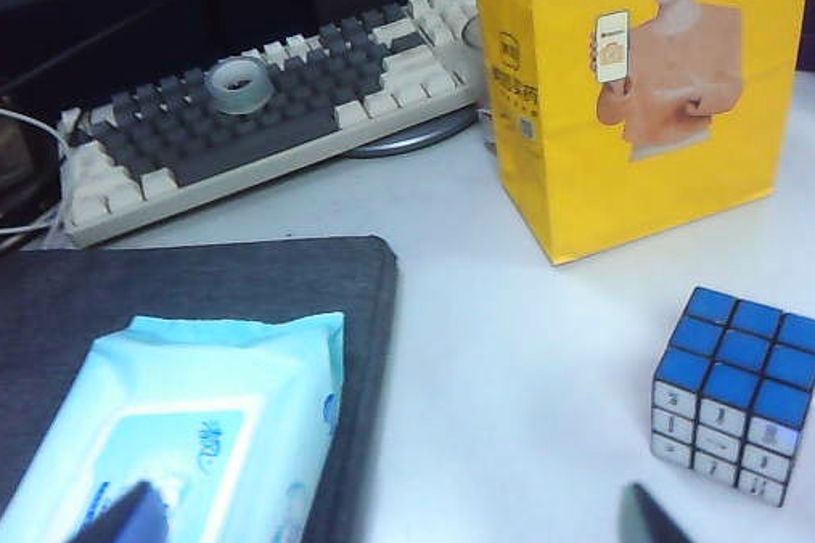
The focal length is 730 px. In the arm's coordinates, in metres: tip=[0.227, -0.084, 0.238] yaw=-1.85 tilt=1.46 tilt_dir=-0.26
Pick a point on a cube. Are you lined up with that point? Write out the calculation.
Cube: pixel (738, 394)
Going straight down, the gripper lands: below the image
Error right in the image ≈ 0.088 m
Error up in the image ≈ 0.137 m
Image right, in the arm's axes = (cos(yaw), sin(yaw)) = (cos(-1.85), sin(-1.85)) = (-0.276, -0.961)
Image up, in the arm's axes = (-sin(yaw), cos(yaw)) = (0.961, -0.276)
Move = error right × image right + error up × image up = 0.088 × (-0.276, -0.961) + 0.137 × (0.961, -0.276) = (0.107, -0.122) m
Goal = tip + move = (0.227, -0.084) + (0.107, -0.122) = (0.334, -0.206) m
Length of the move = √(0.107² + (-0.122)²) = 0.162 m
Lined up (within 0.02 m)? 0.162 ≥ 0.02, so no
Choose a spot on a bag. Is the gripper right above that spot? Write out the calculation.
Bag: pixel (638, 24)
Going straight down, the gripper lands: below the image
Error right in the image ≈ 0.083 m
Error up in the image ≈ 0.289 m
Image right, in the arm's axes = (cos(yaw), sin(yaw)) = (cos(-1.85), sin(-1.85)) = (-0.276, -0.961)
Image up, in the arm's axes = (-sin(yaw), cos(yaw)) = (0.961, -0.276)
Move = error right × image right + error up × image up = 0.083 × (-0.276, -0.961) + 0.289 × (0.961, -0.276) = (0.255, -0.160) m
Goal = tip + move = (0.227, -0.084) + (0.255, -0.160) = (0.482, -0.244) m
Length of the move = √(0.255² + (-0.160)²) = 0.301 m
Lined up (within 0.02 m)? 0.301 ≥ 0.02, so no
